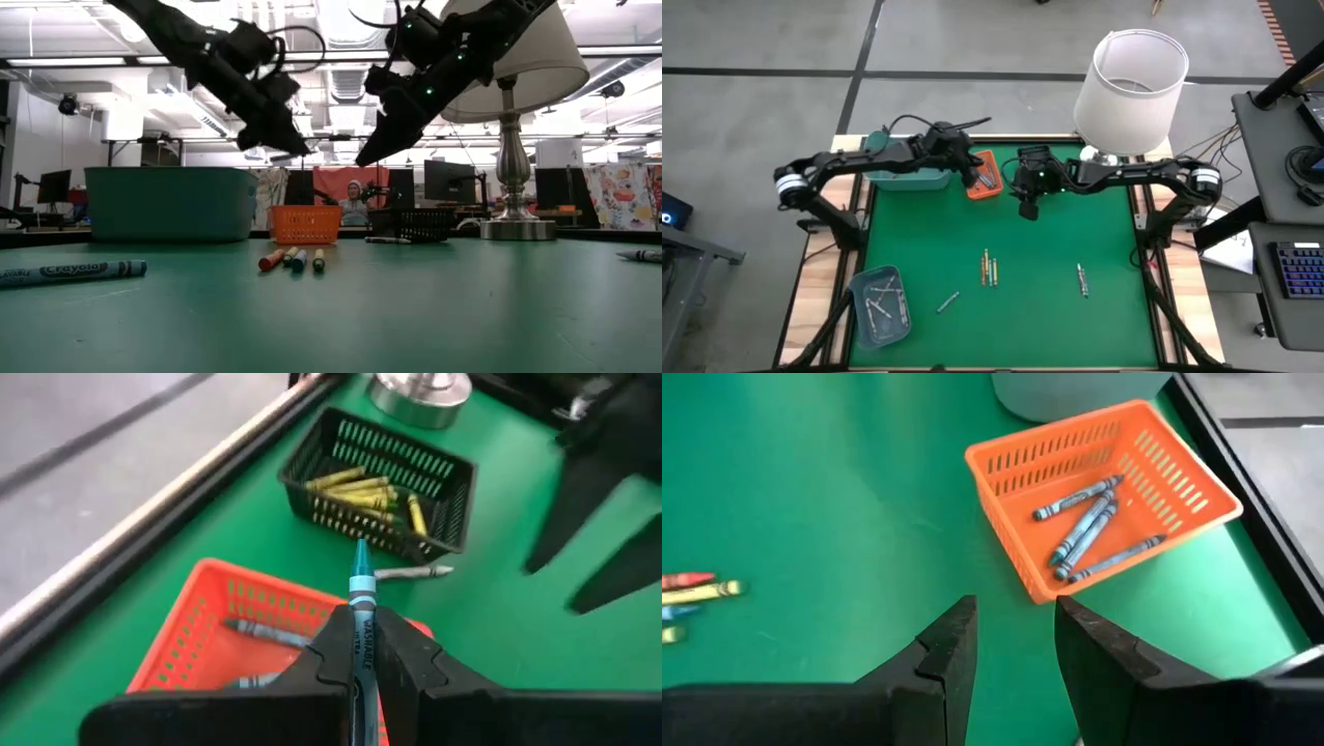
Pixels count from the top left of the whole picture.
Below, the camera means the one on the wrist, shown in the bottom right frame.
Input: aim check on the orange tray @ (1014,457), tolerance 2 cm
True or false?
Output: false
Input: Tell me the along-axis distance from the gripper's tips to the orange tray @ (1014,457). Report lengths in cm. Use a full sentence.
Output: Along where the gripper points, the separation between its tips and the orange tray @ (1014,457) is 14.9 cm.
